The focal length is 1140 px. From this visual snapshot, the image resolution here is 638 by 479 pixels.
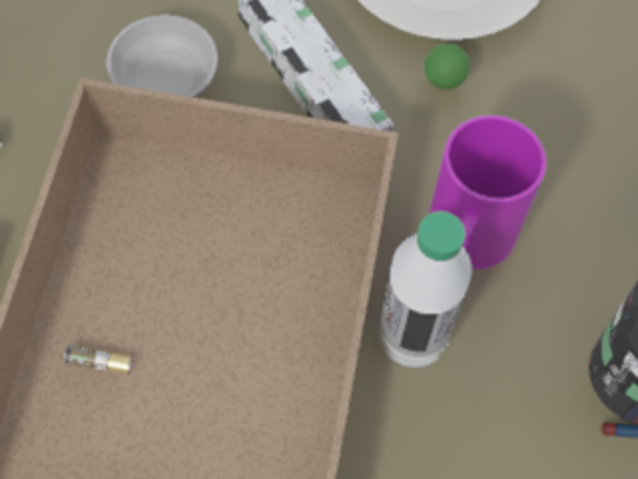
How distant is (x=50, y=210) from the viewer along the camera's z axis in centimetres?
87.7

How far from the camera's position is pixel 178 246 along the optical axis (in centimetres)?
92.3

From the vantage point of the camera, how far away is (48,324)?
88.8 centimetres

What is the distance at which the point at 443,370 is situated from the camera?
88.7cm

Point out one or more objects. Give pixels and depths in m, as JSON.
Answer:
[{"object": "mug", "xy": [489, 170], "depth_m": 0.923}]
